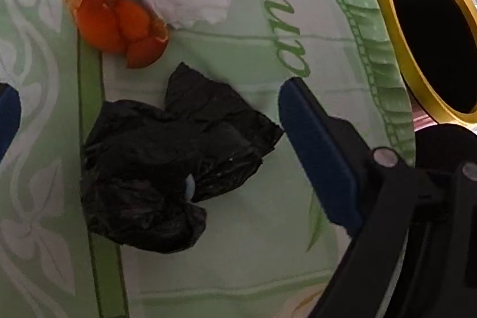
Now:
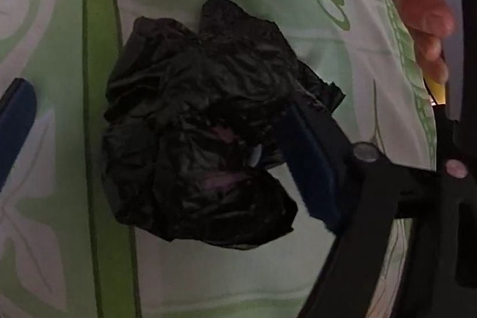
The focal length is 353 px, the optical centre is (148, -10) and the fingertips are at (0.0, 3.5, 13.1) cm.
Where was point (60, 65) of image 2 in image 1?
[64, 131]
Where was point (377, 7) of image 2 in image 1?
[344, 48]
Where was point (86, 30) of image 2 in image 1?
[81, 106]
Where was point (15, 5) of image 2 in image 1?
[32, 91]
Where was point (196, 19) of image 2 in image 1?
[165, 87]
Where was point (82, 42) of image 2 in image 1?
[79, 115]
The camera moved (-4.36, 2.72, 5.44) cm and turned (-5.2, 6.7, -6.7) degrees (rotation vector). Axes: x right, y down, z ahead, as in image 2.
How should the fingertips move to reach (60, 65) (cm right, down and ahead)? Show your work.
In image 1: (64, 131)
Lens distortion: too large to triangulate
Depth ≈ 13.1 cm
Right of the camera ≈ -3.4 cm
Down from the camera ≈ 2.9 cm
Offset = (right, down, depth) - fingertips = (-3.4, 2.9, 13.1) - (0.0, 3.5, 13.1) = (-3.4, -0.6, 0.0) cm
Between the fingers? maybe
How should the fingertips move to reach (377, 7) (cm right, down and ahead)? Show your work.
In image 1: (344, 48)
Lens distortion: too large to triangulate
Depth ≈ 21.6 cm
Right of the camera ≈ 16.5 cm
Down from the camera ≈ 1.2 cm
Offset = (right, down, depth) - fingertips = (16.5, 1.2, 21.6) - (0.0, 3.5, 13.1) = (16.5, -2.3, 8.5) cm
Between the fingers? no
